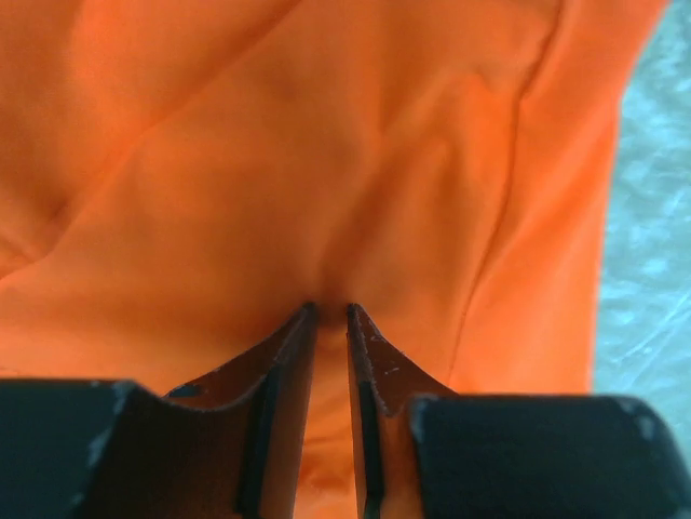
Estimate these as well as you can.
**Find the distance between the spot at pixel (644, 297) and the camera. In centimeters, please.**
~23.9 centimeters

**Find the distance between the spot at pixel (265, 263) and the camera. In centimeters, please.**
~13.4 centimeters

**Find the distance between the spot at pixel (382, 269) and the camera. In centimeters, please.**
~14.7 centimeters

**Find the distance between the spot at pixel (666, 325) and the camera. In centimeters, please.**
~26.7 centimeters

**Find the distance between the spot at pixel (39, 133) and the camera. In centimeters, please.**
~10.0 centimeters

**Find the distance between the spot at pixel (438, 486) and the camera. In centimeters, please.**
~2.9 centimeters

